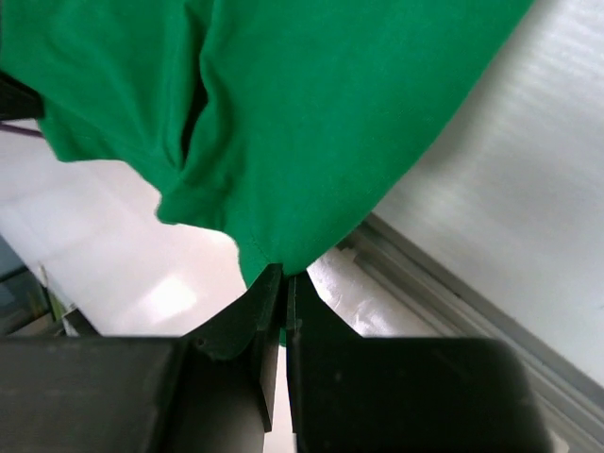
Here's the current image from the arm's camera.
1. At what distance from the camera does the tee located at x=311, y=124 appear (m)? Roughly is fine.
The tee located at x=311, y=124 sits about 0.16 m away.
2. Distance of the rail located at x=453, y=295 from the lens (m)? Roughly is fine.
I'd say 0.17 m.
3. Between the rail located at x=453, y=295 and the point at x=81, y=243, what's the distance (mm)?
Close to 448 mm.
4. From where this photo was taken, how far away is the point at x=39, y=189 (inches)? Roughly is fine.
Depth: 18 in.
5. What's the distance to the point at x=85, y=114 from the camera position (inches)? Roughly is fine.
7 in, roughly.
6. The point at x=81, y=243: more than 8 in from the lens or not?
yes
